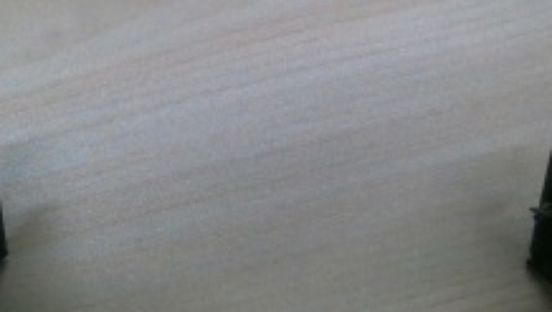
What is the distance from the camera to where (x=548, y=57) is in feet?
0.400

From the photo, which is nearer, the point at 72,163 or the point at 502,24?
the point at 72,163

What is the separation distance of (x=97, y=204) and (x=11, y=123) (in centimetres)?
2.5

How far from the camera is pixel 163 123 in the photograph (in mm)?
109

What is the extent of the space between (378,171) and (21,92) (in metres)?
0.074

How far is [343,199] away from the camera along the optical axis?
0.348 feet

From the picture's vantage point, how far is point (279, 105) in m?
0.112

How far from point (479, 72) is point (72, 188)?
8.6 centimetres

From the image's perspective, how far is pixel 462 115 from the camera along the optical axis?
11.5 centimetres

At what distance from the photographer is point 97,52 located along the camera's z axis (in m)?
0.113

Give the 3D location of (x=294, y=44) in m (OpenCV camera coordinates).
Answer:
(0.004, -0.024, 0.118)

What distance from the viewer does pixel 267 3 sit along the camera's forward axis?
121 millimetres

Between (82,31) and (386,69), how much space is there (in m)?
0.066

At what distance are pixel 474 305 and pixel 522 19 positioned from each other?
64mm

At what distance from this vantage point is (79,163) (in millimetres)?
104

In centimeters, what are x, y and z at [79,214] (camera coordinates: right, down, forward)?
(-3.7, 1.1, 10.0)

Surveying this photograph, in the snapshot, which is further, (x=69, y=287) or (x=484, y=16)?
(x=484, y=16)

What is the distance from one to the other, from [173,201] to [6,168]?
0.034m

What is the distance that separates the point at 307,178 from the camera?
0.351ft

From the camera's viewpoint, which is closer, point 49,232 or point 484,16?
point 49,232

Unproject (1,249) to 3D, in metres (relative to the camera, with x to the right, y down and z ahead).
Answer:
(-0.049, 0.017, 0.095)
